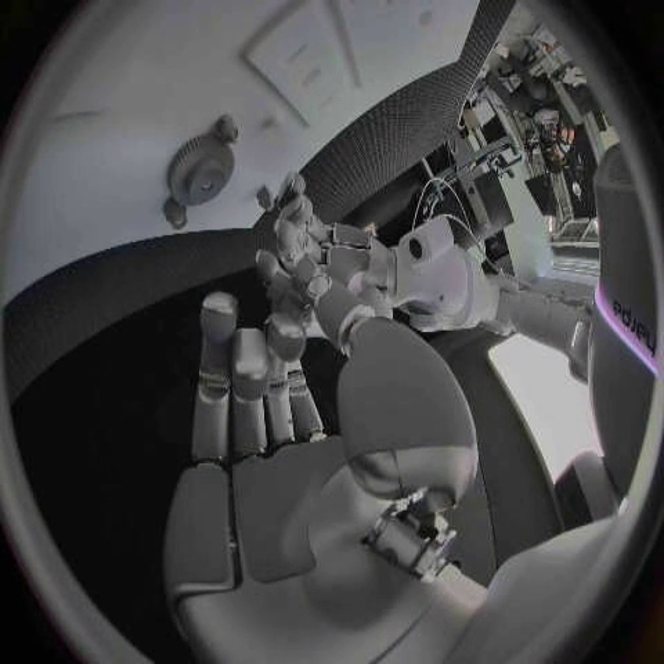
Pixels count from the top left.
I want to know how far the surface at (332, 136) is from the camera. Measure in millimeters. The surface at (332, 136) sits about 197 mm away.
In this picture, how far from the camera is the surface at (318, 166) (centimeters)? Approximately 25.3 cm.
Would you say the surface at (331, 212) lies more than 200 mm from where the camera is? yep
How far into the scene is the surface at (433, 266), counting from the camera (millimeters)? About 206 mm from the camera.
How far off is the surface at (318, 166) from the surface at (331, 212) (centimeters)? They're about 26.3 cm apart.
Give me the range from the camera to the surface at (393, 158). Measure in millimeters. Maybe 368 mm.
